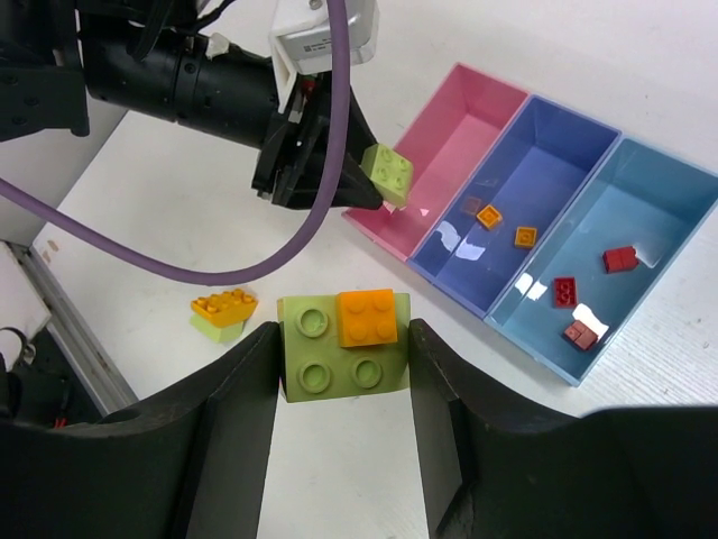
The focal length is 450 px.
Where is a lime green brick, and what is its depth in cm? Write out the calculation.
Position in the image: (387, 168)
Opposite edges: (362, 157), (409, 188)
Apparent size = √((409 − 362)² + (188 − 157)²) = 56 px
True size ≈ 4.4 cm
Depth = focal length × true size ÷ apparent size = 450 × 4.4 ÷ 56 = 35.4 cm
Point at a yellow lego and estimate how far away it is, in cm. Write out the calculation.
Position in the image: (365, 311)
Opposite edges: (337, 320), (395, 315)
Apparent size = √((395 − 337)² + (320 − 315)²) = 58 px
True size ≈ 1.8 cm
Depth = focal length × true size ÷ apparent size = 450 × 1.8 ÷ 58 = 14.0 cm
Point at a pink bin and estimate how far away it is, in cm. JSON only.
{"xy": [457, 128], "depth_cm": 43.7}
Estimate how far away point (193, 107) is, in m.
0.263
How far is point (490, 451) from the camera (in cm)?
5.5
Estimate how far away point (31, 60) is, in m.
0.213
